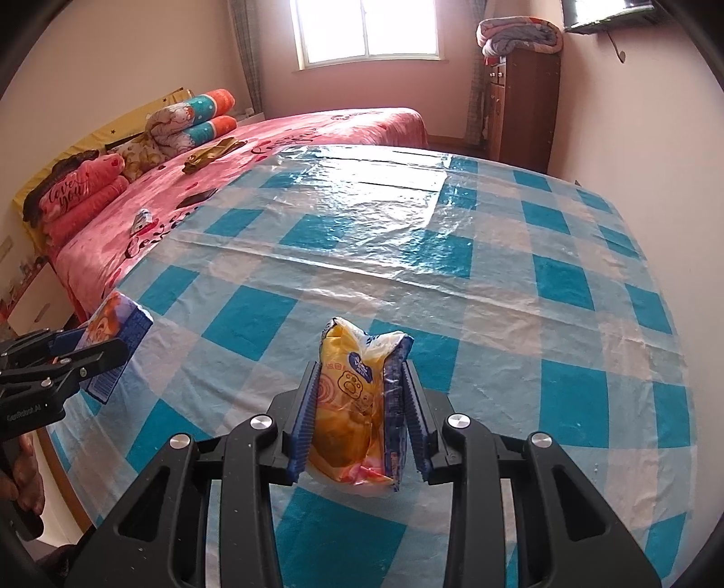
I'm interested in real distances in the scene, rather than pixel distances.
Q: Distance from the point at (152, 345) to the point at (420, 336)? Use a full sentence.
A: The straight-line distance between the point at (420, 336) and the point at (152, 345) is 203 millimetres.
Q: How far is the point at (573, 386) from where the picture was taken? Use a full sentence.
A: The point at (573, 386) has a depth from the camera of 131 millimetres.
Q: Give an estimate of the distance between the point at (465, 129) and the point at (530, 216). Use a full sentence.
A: The point at (465, 129) and the point at (530, 216) are 2493 millimetres apart.
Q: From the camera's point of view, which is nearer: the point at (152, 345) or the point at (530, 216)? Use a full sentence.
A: Between the point at (152, 345) and the point at (530, 216), the one that comes first in depth is the point at (152, 345).
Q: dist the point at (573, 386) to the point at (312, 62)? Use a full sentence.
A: Measured point to point, the point at (573, 386) and the point at (312, 62) are 3226 millimetres apart.
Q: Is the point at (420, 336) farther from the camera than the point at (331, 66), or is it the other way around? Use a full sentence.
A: Of the point at (420, 336) and the point at (331, 66), the camera is farther from the point at (331, 66).
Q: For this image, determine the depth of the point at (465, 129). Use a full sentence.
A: Looking through the camera, the point at (465, 129) is about 2114 millimetres away.
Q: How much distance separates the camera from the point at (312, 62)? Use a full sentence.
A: The distance from the camera to the point at (312, 62) is 2056 millimetres.
